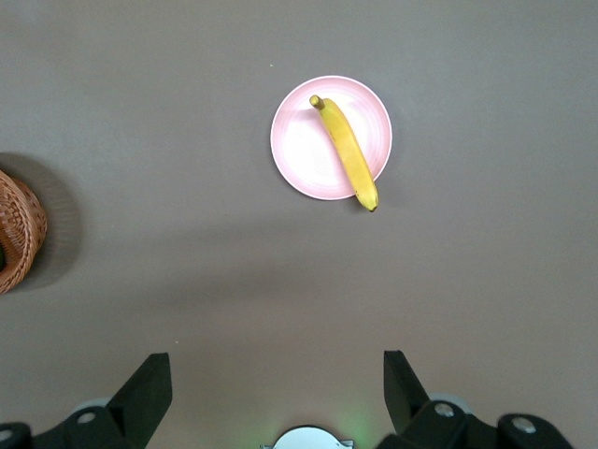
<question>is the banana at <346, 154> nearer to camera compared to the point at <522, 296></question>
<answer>yes</answer>
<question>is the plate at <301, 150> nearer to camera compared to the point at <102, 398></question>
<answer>yes</answer>
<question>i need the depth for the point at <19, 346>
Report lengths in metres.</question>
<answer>Somewhere near 0.695 m.</answer>
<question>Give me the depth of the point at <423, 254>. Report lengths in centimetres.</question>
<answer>Depth: 63.9 cm.</answer>
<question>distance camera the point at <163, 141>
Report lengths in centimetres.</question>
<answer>61.6 cm or so.</answer>
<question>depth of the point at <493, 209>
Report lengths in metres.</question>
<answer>It's roughly 0.621 m from the lens.</answer>
